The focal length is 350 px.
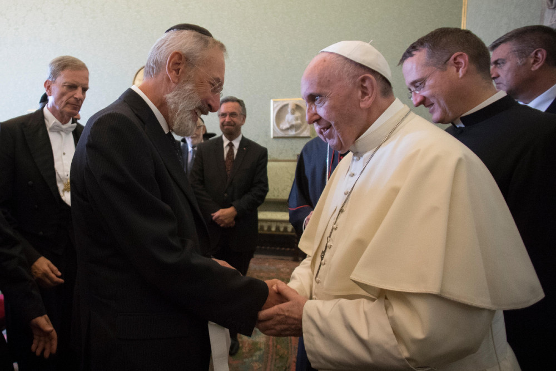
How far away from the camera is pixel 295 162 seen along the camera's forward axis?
6445 mm

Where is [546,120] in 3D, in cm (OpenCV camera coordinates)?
(126, -30, 165)

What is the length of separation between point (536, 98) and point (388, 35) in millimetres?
4017

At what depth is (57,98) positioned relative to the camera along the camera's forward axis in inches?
99.0

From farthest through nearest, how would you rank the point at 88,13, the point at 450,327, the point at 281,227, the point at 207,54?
the point at 88,13 → the point at 281,227 → the point at 207,54 → the point at 450,327

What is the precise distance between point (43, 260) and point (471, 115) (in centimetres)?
260

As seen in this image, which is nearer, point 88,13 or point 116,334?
point 116,334

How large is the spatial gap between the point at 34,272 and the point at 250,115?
5.10 metres

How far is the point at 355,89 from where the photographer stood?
1343 mm

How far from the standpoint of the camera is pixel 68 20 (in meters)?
7.21

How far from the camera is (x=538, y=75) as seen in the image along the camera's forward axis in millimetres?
2500

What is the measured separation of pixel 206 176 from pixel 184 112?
2310 millimetres

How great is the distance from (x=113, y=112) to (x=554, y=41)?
9.38ft

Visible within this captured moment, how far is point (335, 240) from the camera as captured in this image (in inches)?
52.6

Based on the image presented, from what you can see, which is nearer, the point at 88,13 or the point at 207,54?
the point at 207,54

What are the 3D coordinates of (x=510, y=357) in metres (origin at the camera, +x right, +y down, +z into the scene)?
(0.78, 0.58, 1.18)

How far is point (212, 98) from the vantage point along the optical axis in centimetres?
160

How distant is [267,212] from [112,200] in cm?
521

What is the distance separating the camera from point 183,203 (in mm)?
1358

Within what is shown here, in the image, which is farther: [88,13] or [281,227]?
[88,13]

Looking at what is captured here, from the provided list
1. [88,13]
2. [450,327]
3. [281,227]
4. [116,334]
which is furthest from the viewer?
[88,13]

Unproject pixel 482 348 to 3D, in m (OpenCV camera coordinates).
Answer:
(0.66, 0.52, 1.13)

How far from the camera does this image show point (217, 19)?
264 inches
